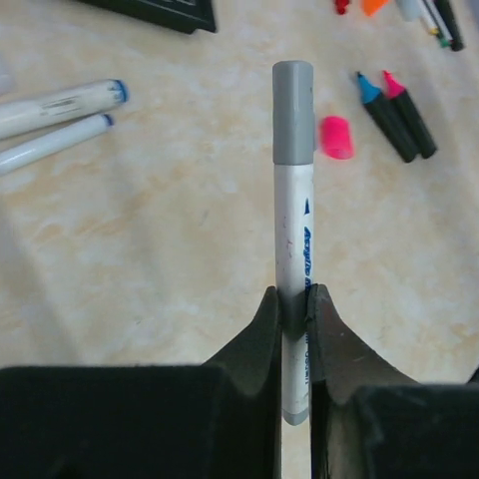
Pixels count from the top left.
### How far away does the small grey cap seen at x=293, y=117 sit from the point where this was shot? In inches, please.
4.9 in or so.

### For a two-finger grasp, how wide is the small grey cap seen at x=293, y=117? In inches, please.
Just about 0.5 in.

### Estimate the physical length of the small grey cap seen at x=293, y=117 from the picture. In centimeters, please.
around 2.9 cm

